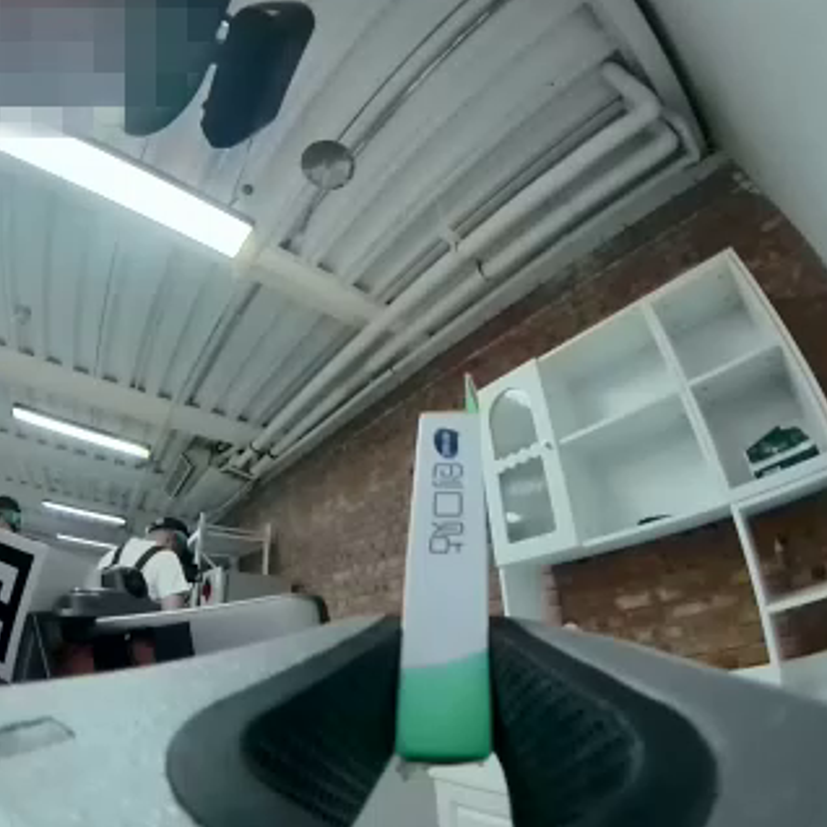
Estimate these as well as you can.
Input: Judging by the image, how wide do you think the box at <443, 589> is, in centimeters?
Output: Approximately 2.4 centimeters
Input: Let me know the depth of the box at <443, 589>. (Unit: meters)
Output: Approximately 0.107 meters
